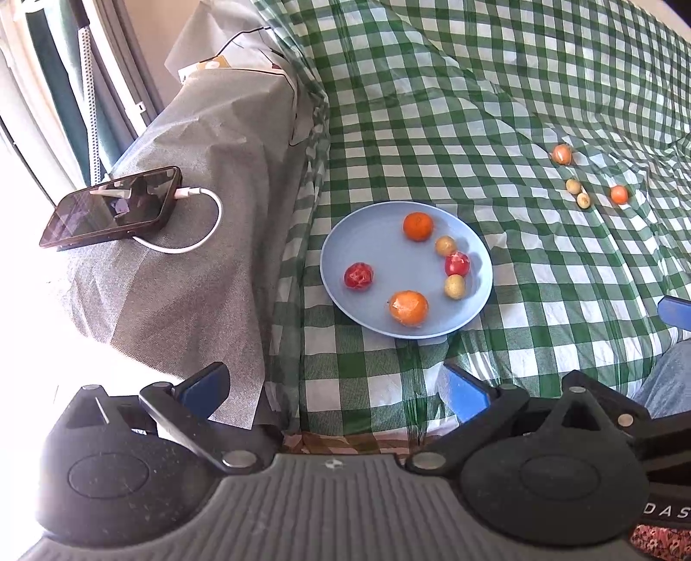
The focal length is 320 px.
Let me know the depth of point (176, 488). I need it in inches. roughly 2 inches
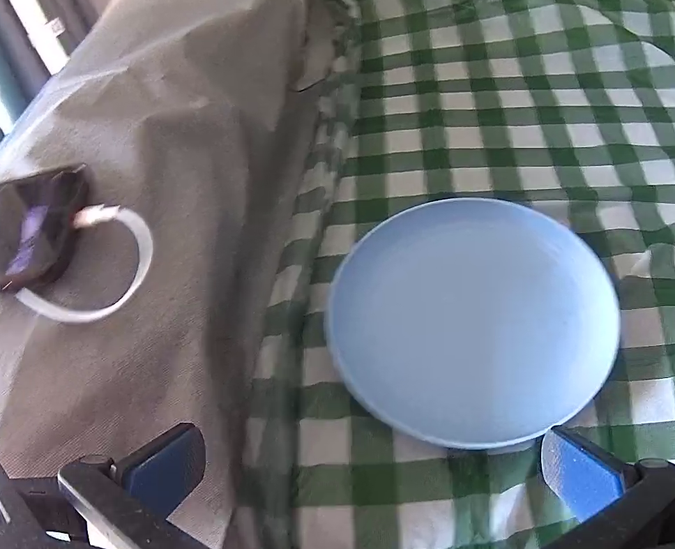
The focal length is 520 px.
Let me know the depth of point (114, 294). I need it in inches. roughly 10 inches
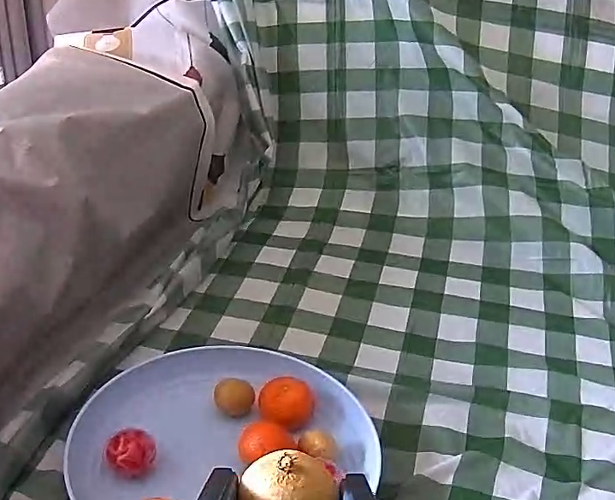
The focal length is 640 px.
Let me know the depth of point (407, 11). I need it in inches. roughly 26 inches
